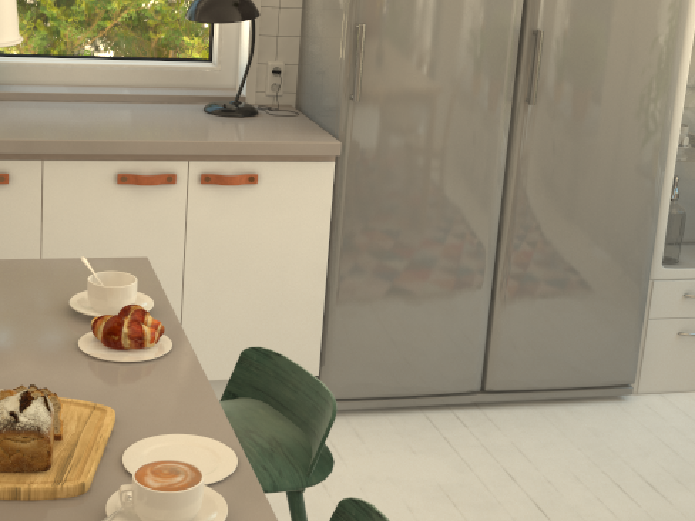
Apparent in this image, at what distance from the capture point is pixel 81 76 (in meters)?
4.19

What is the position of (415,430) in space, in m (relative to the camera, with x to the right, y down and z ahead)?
(0.22, 0.54, 4.09)

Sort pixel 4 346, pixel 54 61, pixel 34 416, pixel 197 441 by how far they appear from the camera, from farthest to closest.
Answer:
pixel 54 61 > pixel 4 346 > pixel 197 441 > pixel 34 416

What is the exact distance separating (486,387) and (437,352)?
0.24m

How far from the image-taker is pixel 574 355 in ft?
14.2

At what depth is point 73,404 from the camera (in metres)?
1.97

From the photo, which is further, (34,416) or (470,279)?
(470,279)

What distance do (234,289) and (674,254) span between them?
1574 millimetres

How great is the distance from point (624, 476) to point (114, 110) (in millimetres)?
1941

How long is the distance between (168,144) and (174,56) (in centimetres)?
79

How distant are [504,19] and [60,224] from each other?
4.86ft

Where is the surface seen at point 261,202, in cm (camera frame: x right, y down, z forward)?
(-26, -17, 378)

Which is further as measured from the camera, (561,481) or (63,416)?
(561,481)

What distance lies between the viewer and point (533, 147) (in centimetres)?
404

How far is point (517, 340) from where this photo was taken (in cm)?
424

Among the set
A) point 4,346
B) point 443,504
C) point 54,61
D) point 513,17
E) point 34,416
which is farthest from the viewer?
point 54,61

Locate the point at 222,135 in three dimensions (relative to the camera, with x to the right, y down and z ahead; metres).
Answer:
(-0.37, -0.37, 3.72)

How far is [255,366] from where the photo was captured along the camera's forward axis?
8.60 ft

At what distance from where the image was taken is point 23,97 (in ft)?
13.2

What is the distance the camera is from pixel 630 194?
165 inches

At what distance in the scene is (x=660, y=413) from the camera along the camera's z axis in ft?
14.4

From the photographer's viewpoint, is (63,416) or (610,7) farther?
(610,7)

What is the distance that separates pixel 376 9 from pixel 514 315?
1139 mm
